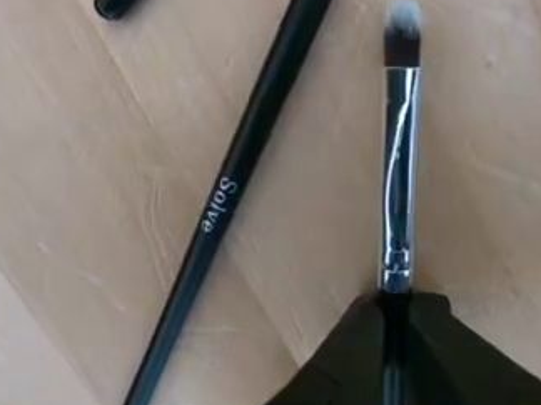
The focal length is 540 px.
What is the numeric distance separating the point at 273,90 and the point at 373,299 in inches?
1.65

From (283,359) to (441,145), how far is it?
0.054 metres

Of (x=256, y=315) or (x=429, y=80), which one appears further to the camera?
(x=256, y=315)

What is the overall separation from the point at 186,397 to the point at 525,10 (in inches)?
3.86

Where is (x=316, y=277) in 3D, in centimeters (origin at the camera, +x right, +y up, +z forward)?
(0.9, -1.5, 10.4)

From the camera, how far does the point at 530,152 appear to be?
0.086 m

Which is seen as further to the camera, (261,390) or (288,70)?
(261,390)

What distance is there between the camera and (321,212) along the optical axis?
0.100m

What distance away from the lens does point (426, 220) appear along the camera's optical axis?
0.306 ft

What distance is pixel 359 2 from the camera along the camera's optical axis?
87mm

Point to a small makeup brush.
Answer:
(396, 139)

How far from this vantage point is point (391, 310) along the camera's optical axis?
96mm

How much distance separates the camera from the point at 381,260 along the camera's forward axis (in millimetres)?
99

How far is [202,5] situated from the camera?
0.094 m

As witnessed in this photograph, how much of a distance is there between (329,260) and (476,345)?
0.034 m

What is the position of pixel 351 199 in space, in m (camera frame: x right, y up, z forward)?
(0.015, 0.001, 0.099)

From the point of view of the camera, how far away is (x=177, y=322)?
108 mm
